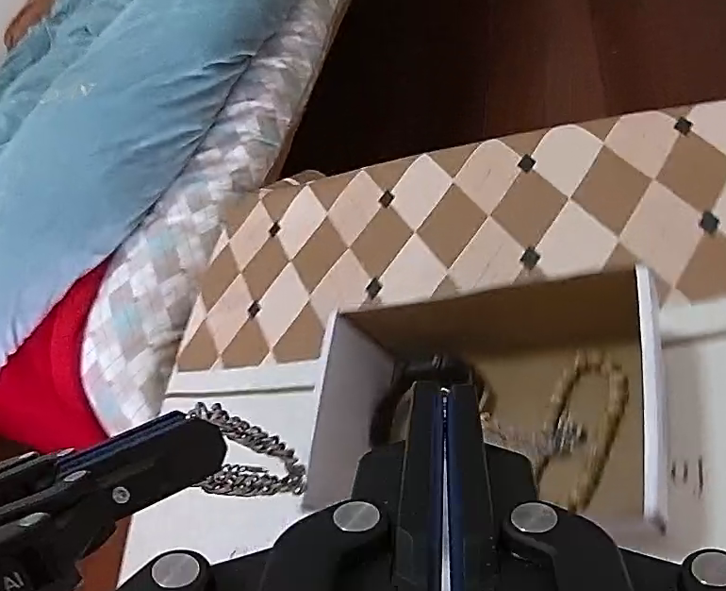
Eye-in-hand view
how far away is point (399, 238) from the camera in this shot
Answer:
around 44.7 centimeters
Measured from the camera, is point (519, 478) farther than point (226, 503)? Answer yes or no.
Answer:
no
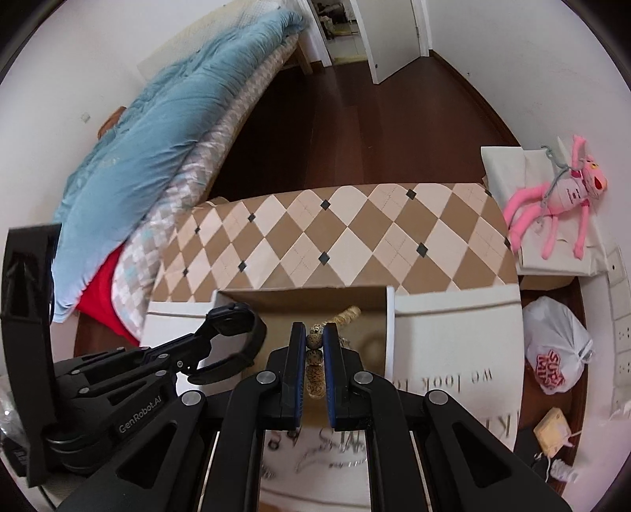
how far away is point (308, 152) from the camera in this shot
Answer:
around 108.1 centimeters
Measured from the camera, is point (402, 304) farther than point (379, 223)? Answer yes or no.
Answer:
no
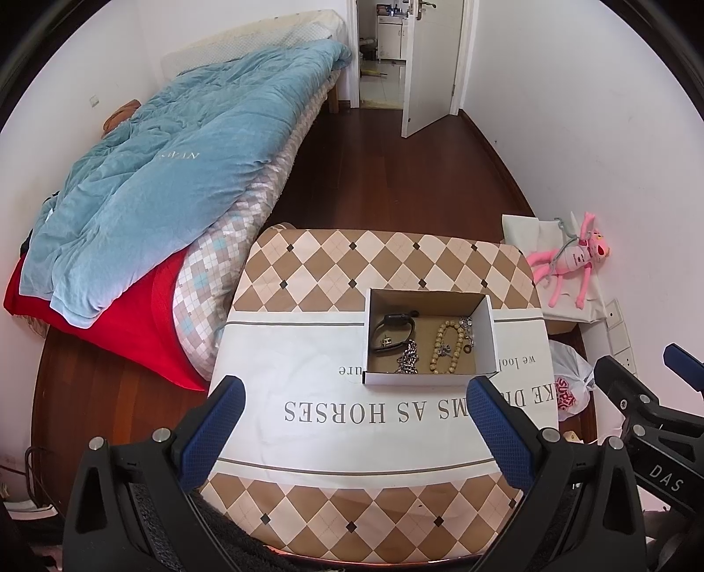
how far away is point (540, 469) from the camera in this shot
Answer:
around 5.1 centimeters
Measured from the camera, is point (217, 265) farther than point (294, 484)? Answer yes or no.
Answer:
yes
